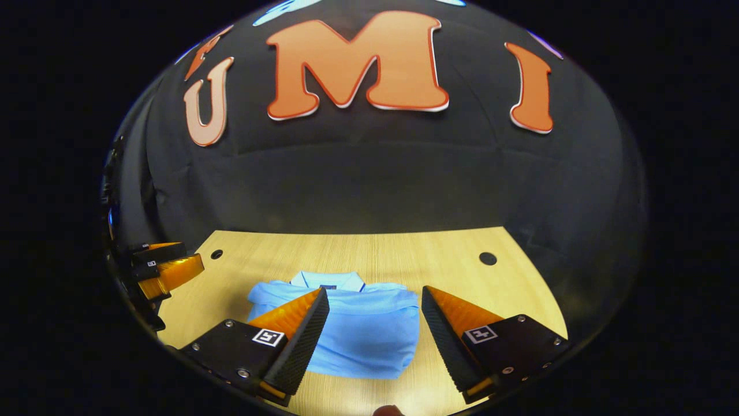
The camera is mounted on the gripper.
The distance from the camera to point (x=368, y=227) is 49.7 centimetres.
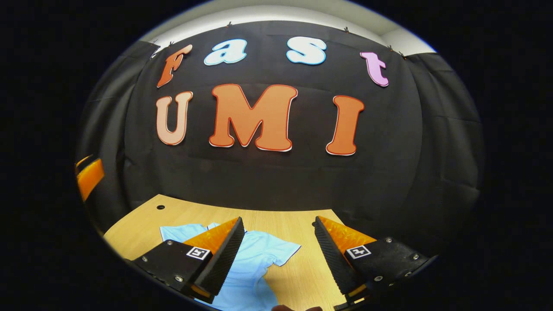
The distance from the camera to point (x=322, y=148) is 56.0 centimetres.
